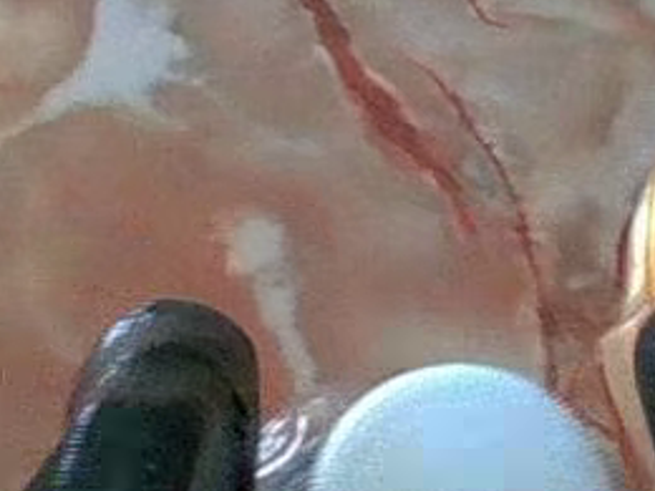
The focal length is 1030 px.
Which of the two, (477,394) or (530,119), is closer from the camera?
(477,394)

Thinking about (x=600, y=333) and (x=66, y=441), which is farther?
(x=600, y=333)

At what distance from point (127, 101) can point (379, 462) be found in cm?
19.7

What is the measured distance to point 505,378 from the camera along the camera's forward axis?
0.305 feet

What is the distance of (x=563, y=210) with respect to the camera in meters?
0.257

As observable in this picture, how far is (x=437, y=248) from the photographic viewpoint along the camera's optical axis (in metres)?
0.251

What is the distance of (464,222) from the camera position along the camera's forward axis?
0.254 metres

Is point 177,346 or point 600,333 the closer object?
point 177,346

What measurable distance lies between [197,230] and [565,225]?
0.092 meters

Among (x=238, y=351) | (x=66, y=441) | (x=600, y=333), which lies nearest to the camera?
(x=66, y=441)

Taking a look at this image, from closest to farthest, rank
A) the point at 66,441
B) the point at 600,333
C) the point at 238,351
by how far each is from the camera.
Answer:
the point at 66,441, the point at 238,351, the point at 600,333

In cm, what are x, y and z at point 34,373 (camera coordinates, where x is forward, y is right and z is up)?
(23.6, -6.7, -3.0)

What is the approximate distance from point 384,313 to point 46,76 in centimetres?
11.0

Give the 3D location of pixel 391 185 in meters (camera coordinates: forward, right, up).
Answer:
(0.258, 0.016, 0.015)

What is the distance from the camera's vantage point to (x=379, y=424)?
91mm

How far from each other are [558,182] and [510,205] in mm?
15

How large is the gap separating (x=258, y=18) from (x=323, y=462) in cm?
20.7

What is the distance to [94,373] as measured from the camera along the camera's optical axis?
0.095 metres

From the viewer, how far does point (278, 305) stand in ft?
0.801

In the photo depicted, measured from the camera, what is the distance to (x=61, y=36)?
0.911 feet

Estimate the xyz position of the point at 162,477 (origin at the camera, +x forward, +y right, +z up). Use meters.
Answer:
(0.078, -0.013, -0.018)

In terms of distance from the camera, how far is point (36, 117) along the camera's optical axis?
0.874 ft

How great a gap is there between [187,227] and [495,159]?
8.0cm
